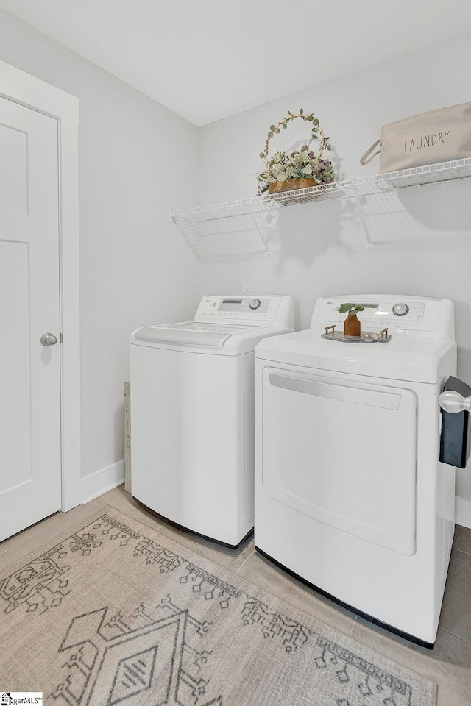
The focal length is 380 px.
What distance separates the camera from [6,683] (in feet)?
3.56

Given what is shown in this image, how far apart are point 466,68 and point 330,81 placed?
2.19 ft

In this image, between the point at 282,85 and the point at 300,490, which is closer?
the point at 300,490

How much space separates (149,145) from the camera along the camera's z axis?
2.28 meters

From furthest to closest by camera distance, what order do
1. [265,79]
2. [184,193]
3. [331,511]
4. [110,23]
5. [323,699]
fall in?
[184,193]
[265,79]
[110,23]
[331,511]
[323,699]

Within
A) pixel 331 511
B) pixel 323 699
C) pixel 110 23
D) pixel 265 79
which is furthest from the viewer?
pixel 265 79

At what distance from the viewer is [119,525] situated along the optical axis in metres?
1.84

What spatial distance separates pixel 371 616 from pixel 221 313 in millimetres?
1635

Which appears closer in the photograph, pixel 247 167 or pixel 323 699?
pixel 323 699

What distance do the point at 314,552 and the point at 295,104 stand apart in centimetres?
233

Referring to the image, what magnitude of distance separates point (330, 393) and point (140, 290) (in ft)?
4.71

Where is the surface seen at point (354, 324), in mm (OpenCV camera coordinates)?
(506, -121, 1607)

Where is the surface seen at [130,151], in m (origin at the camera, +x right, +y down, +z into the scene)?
(-0.60, -1.16, 2.16)

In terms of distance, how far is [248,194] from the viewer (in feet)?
7.93

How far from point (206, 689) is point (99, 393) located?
1435 millimetres

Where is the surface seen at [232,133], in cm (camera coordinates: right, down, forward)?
(-2, -144, 247)

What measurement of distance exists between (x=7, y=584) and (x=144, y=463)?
2.30 feet

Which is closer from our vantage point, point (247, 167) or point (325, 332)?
point (325, 332)

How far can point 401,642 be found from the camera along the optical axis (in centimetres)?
122

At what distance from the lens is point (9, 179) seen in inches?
64.7

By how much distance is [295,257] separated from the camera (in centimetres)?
227

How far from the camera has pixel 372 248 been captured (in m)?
2.00

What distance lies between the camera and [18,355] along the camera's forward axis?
1.73 meters
